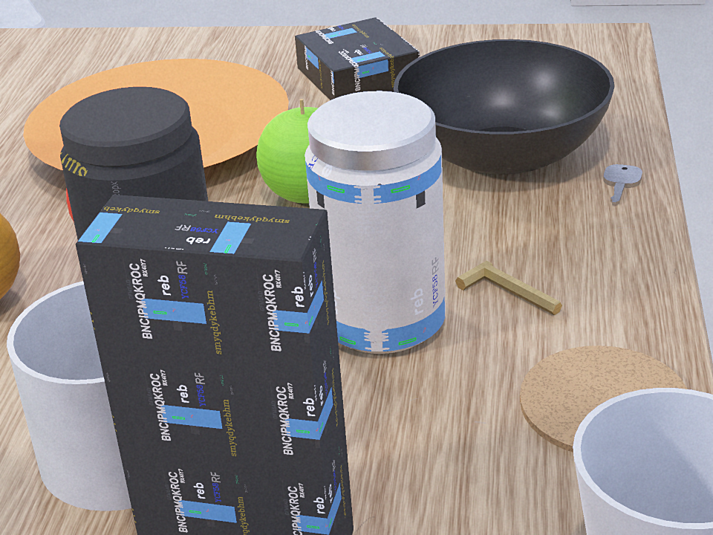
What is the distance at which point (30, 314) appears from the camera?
2.038 ft

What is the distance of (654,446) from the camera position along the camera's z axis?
0.55 meters

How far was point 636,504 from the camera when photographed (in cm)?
56.1

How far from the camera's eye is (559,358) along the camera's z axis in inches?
26.92

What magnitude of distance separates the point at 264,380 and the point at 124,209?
0.09 m

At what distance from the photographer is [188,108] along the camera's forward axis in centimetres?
68.5

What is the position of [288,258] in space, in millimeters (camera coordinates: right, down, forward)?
(-25, -3, 467)

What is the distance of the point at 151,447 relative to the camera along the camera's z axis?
0.54 meters

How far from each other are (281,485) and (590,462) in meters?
0.13

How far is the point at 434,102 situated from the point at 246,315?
456 millimetres

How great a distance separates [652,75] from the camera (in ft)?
3.21

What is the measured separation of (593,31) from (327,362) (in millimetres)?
624

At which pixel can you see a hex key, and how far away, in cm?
[509, 285], 74.2 cm

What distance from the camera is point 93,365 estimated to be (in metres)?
0.66

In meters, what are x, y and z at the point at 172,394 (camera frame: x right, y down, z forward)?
(-0.075, 0.052, 0.518)

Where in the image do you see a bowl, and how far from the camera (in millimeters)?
[509, 102], 924 millimeters

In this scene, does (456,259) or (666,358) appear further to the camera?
(456,259)

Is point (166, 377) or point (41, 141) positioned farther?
point (41, 141)

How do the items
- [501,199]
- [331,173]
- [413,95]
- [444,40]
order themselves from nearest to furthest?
[331,173] < [501,199] < [413,95] < [444,40]
